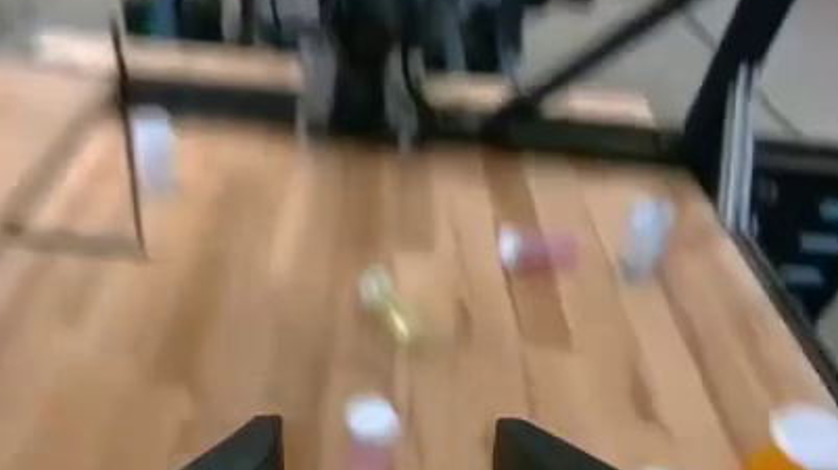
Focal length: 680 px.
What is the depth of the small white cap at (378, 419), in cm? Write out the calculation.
Real size: about 2.7 cm
Edge pixels: (345, 419), (398, 419)
Apparent size = 398 - 345 = 53 px
Depth = focal length * real size / apparent size = 680 * 2.7 / 53 = 34.6 cm
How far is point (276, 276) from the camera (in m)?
0.53
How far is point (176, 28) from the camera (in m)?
1.71
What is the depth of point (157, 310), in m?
0.49
